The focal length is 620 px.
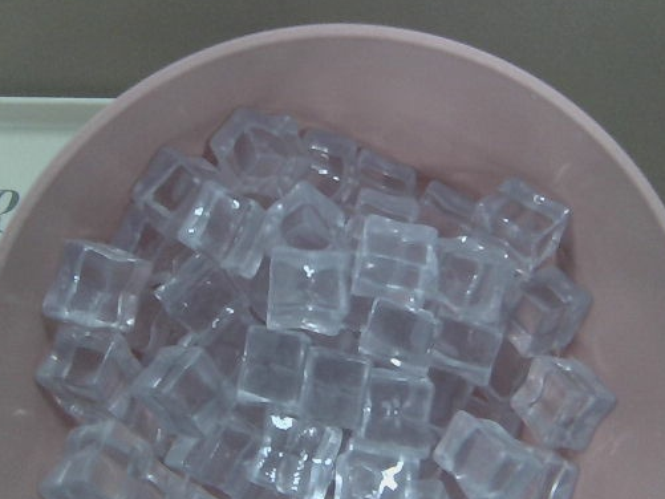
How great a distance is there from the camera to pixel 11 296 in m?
0.164

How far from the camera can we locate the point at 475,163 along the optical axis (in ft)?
0.714

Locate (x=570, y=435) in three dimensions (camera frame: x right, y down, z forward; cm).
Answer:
(7.9, 6.2, 20.7)

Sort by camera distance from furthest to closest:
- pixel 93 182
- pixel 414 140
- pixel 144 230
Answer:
1. pixel 414 140
2. pixel 144 230
3. pixel 93 182

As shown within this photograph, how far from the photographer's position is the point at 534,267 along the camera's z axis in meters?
0.209

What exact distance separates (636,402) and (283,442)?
0.111 m

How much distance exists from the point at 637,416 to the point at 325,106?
0.455ft

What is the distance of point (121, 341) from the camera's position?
0.192m

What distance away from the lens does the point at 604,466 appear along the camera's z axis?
202 mm

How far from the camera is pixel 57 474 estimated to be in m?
0.178

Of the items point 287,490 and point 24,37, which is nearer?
point 287,490

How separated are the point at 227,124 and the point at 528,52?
0.490ft

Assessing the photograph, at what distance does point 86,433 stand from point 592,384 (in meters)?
0.163

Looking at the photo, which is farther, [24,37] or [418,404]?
[24,37]

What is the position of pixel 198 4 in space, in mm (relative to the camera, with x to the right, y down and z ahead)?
(-57, -105, 264)

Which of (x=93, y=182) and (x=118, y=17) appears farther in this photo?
(x=118, y=17)

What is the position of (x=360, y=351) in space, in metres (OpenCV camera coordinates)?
(0.009, 0.033, 0.199)

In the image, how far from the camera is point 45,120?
0.253 meters

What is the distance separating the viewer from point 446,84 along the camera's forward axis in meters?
0.182

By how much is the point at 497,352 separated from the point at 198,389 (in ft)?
0.327

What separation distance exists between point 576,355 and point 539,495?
1.92 inches

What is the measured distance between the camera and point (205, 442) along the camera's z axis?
19.8 cm

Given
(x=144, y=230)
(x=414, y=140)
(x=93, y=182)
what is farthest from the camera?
(x=414, y=140)
